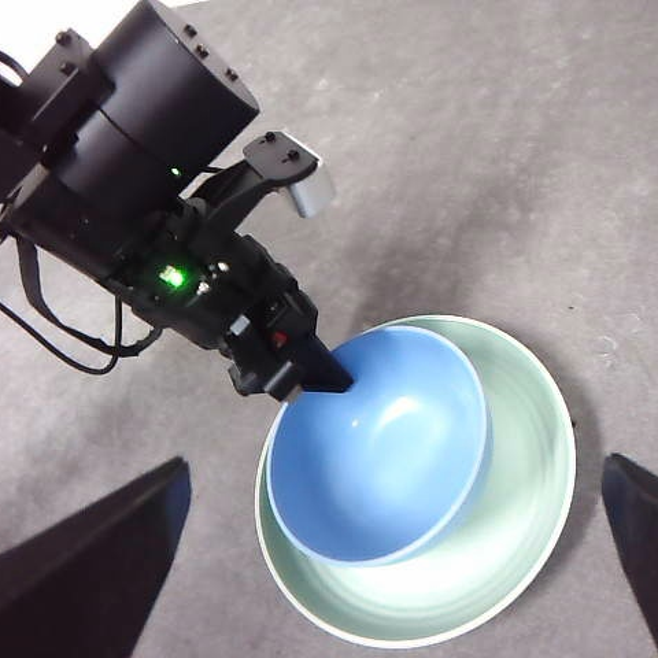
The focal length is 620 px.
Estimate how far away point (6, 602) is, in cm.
7.4
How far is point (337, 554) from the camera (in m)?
0.324
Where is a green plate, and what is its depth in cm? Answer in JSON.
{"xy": [427, 599], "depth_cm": 34.3}
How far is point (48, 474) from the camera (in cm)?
49.9
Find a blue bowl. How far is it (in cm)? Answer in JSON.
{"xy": [374, 465], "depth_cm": 38.0}
